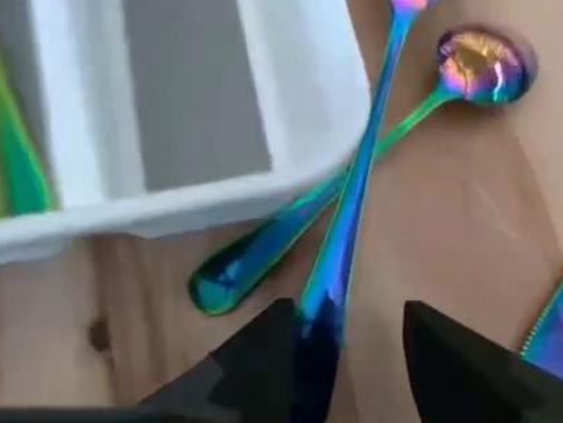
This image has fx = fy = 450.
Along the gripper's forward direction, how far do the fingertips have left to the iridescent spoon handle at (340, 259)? 1.2 cm
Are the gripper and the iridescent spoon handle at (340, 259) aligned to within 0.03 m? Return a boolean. True
